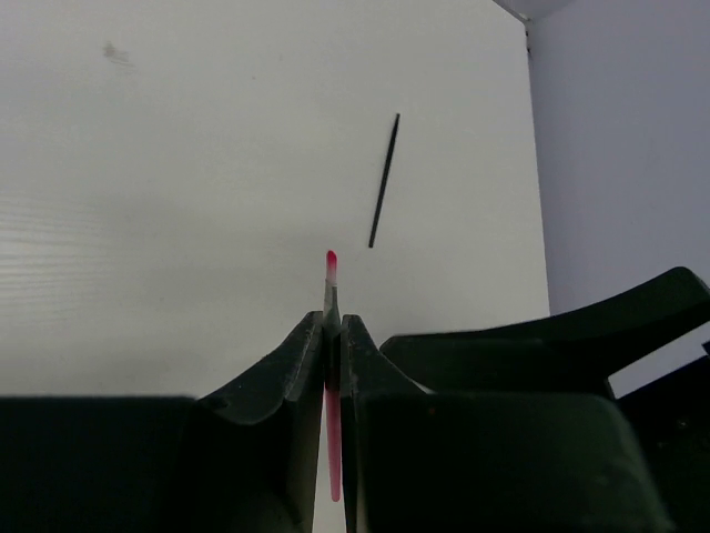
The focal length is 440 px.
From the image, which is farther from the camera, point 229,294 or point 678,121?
point 678,121

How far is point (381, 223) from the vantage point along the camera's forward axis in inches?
17.64

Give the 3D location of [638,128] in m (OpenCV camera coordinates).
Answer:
(0.430, -0.216, 0.639)

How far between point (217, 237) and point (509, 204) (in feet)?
1.464

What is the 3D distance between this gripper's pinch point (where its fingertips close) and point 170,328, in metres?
0.196

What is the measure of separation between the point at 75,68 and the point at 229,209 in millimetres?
132

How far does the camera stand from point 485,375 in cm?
17.4

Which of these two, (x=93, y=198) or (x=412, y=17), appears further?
(x=412, y=17)

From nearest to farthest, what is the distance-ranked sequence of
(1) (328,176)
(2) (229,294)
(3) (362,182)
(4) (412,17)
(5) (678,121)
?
(2) (229,294)
(1) (328,176)
(3) (362,182)
(4) (412,17)
(5) (678,121)

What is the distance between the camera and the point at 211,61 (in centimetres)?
33.9

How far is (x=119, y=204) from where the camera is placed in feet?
0.943

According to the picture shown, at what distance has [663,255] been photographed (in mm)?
616

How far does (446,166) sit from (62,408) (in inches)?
21.07

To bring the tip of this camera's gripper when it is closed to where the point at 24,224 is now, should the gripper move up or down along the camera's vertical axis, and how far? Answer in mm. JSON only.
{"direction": "up", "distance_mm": 46}

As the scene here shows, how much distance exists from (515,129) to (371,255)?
1.236ft

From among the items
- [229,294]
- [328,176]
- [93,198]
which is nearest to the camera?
[93,198]

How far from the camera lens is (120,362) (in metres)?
0.280

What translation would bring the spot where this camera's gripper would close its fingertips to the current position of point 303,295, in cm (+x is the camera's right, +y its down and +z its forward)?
(-3.6, 0.3, 22.8)

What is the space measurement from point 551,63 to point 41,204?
30.81 inches

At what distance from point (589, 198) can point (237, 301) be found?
60.7 centimetres

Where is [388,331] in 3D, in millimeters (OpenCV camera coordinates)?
(39, 59, 442)

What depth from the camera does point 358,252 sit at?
42.5 centimetres

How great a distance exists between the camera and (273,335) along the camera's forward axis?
355 mm

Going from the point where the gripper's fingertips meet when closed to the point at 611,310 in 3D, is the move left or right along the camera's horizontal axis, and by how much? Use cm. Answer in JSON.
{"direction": "right", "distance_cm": 10.4}

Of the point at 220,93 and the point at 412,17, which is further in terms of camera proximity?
the point at 412,17

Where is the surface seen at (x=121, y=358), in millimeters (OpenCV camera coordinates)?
(-150, 55, 281)

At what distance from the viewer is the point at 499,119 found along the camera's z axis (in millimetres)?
627
